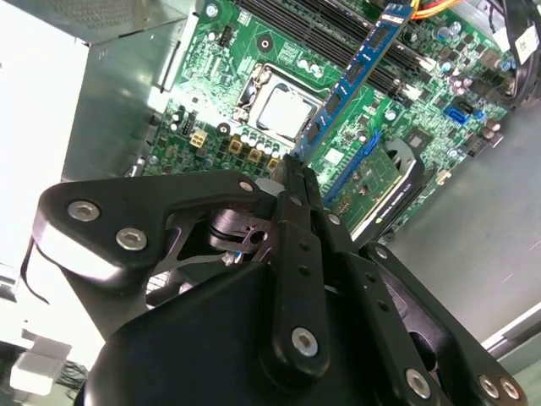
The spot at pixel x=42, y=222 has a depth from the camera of 7cm.
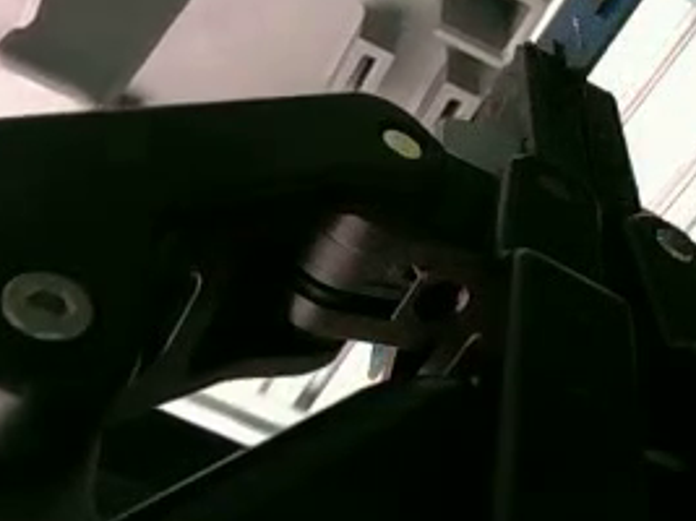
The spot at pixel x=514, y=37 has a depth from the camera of 35cm.
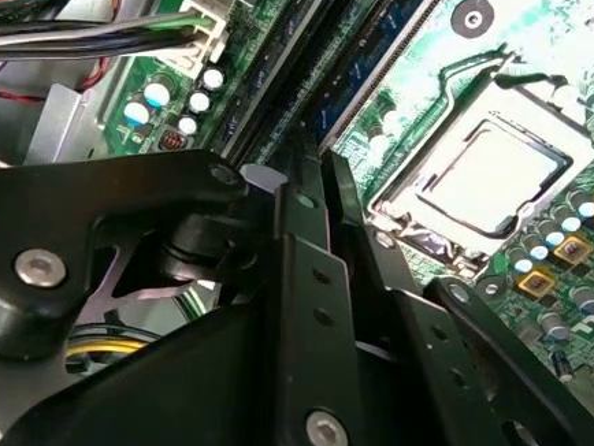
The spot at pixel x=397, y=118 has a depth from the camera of 17cm.
